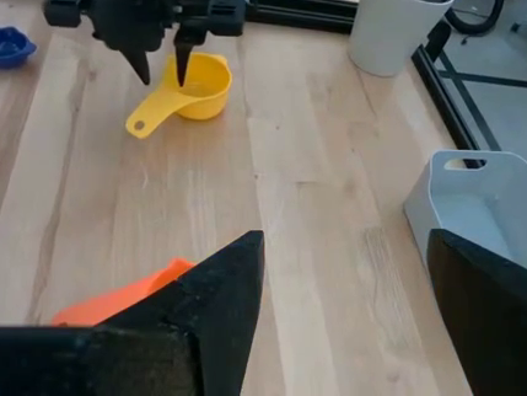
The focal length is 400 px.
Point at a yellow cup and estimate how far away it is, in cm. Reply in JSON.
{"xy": [197, 100], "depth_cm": 43.1}
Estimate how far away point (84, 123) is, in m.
0.426
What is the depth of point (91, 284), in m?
0.334
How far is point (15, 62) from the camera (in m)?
0.436
